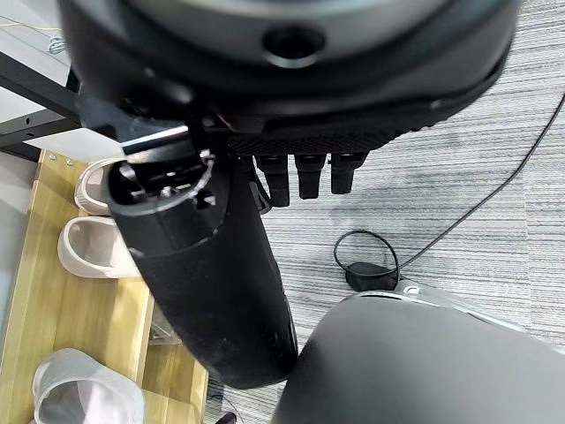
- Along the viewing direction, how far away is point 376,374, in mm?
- Around 75 mm.
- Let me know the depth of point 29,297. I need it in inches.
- The camera is 17.8 in from point 29,297.
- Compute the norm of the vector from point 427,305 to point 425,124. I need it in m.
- roughly 0.055 m
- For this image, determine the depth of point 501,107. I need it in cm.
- Looks like 51.9 cm.
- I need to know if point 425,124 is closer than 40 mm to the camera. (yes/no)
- No
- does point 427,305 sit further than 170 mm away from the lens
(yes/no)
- No
